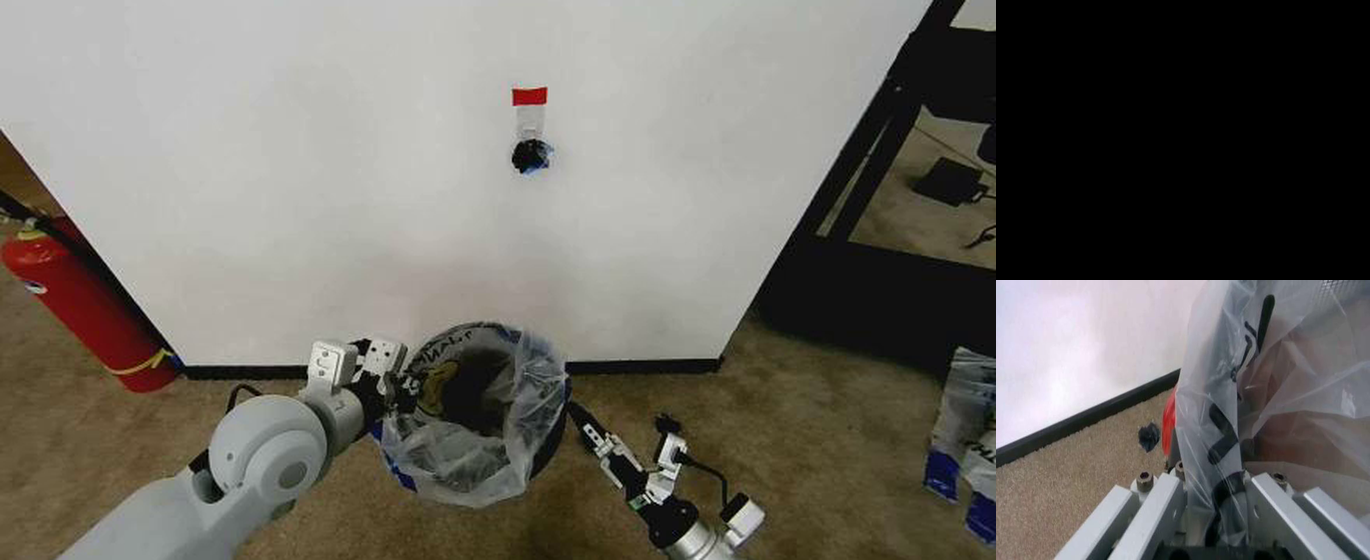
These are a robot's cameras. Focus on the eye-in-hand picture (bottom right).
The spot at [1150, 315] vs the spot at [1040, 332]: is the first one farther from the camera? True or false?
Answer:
true
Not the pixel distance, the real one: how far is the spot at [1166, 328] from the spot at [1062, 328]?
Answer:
roughly 0.200 meters
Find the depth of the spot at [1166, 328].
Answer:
roughly 0.420 meters
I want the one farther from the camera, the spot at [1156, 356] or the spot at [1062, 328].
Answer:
the spot at [1156, 356]
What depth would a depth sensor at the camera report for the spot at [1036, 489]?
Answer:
roughly 0.459 meters
